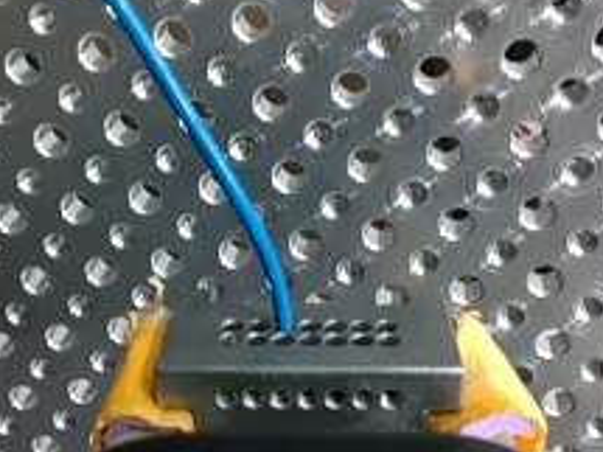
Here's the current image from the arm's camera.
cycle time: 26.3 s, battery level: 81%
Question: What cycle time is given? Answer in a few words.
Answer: 26.3 seconds

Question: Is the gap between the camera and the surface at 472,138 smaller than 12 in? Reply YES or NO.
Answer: YES

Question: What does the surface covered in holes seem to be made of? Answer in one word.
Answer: Metal

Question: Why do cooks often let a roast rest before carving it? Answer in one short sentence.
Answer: Resting helps the meat keep more of its juices when it is cut.

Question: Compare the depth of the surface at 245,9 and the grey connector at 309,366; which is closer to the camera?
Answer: grey connector at 309,366

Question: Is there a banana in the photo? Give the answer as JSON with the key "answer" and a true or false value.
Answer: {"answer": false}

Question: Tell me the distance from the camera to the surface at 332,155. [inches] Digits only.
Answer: 8.4

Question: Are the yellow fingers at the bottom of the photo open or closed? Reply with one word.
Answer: Open

